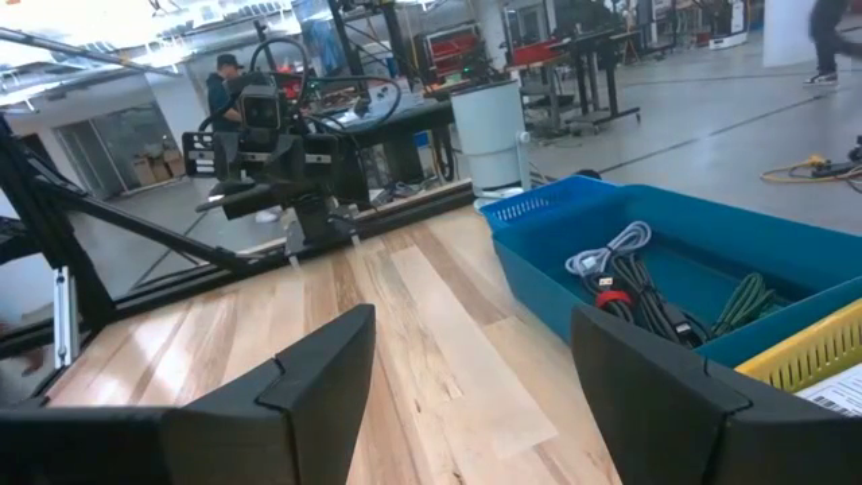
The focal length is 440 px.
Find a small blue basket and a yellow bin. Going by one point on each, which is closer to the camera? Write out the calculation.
Small blue basket: at (573, 190), depth: about 59.6 cm
Yellow bin: at (822, 350), depth: about 24.5 cm
Comparison: 24.5 < 59.6
Closer: yellow bin
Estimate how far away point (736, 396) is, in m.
0.06
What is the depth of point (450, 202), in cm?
79.0
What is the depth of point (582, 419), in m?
0.30
